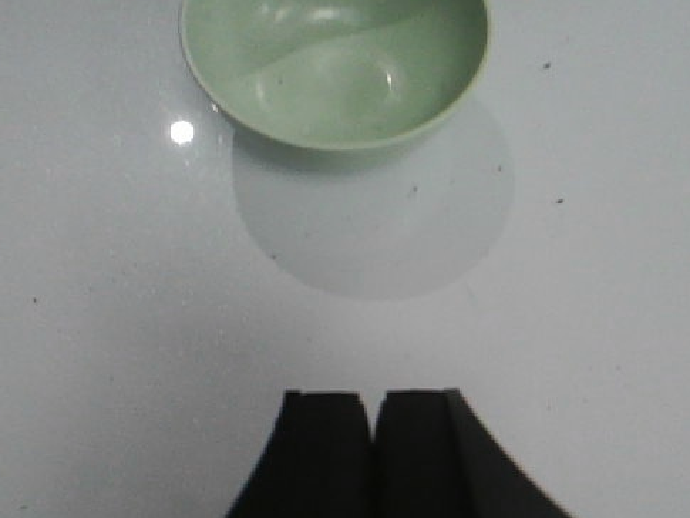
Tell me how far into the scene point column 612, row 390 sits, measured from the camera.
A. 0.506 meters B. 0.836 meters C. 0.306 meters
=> C.
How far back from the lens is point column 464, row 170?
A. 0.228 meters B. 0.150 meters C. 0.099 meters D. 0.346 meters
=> D.
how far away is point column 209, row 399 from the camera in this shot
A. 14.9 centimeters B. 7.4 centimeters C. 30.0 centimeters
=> C.
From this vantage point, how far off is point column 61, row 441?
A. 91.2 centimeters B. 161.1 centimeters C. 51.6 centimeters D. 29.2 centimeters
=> D.
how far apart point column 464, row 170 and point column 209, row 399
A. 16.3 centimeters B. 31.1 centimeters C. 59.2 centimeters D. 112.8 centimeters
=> A.
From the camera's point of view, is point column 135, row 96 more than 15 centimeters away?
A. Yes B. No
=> A.
